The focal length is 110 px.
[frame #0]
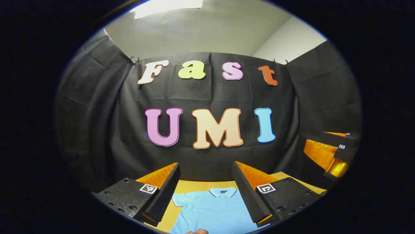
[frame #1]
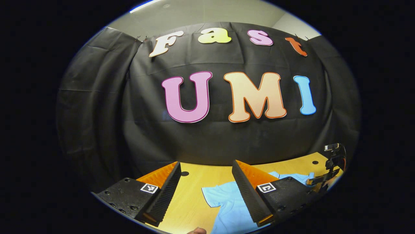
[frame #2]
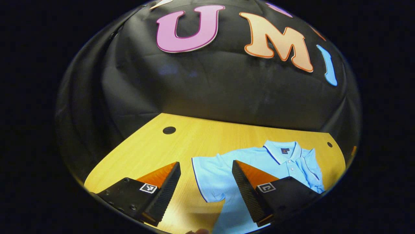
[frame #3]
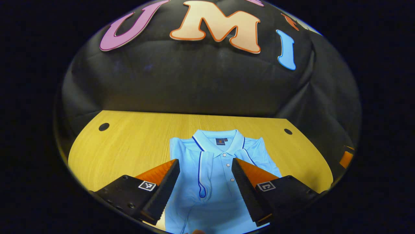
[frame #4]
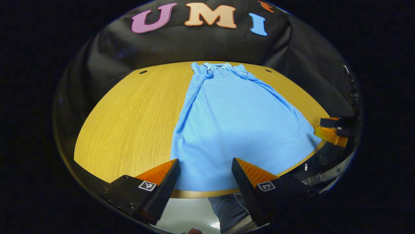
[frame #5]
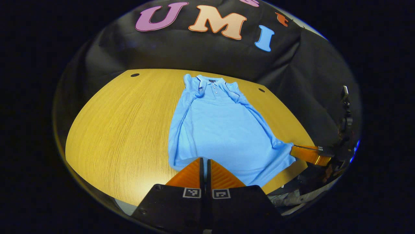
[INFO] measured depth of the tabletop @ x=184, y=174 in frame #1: 48.6 cm
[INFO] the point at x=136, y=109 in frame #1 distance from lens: 63.1 cm
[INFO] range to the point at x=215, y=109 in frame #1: 52.6 cm
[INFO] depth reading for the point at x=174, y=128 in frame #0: 66.6 cm
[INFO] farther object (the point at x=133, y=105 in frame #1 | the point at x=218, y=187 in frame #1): the point at x=133, y=105 in frame #1
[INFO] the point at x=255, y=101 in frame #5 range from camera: 45.8 cm
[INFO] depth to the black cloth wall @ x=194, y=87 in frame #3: 33.9 cm
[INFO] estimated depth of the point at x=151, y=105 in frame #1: 60.2 cm
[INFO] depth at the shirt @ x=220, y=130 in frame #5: 27.3 cm
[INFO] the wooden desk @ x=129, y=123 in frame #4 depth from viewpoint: 20.1 cm
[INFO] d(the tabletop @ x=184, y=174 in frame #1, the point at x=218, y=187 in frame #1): 21.2 cm
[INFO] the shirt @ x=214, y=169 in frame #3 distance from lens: 20.2 cm
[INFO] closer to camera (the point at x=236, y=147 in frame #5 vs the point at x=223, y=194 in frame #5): the point at x=223, y=194 in frame #5
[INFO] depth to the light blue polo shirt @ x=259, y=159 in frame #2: 24.3 cm
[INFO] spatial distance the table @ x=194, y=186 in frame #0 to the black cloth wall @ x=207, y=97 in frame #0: 71.8 cm
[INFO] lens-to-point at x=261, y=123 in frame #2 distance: 40.1 cm
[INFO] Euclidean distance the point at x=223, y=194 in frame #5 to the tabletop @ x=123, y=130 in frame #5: 27.1 cm
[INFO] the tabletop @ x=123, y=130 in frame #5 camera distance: 20.1 cm
